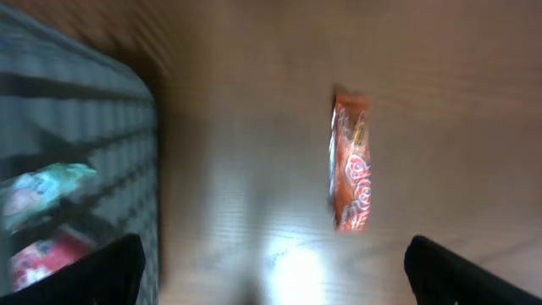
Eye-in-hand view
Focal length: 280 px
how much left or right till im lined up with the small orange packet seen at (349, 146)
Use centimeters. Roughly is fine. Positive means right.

10

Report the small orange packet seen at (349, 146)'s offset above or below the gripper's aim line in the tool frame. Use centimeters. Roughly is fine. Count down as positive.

9

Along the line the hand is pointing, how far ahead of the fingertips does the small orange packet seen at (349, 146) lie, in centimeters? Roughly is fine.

27

